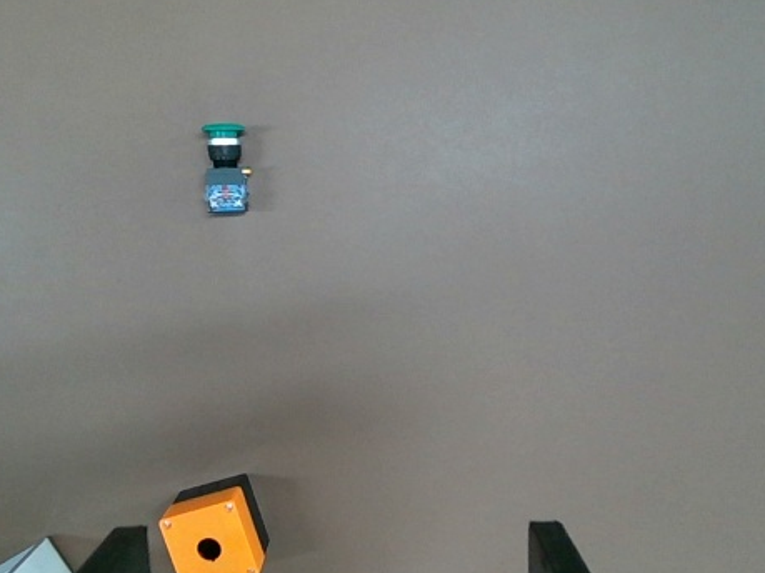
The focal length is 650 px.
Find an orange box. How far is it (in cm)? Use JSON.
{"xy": [214, 530], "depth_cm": 58.0}
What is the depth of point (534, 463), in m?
0.64
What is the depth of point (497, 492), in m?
0.65
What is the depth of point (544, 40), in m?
0.58
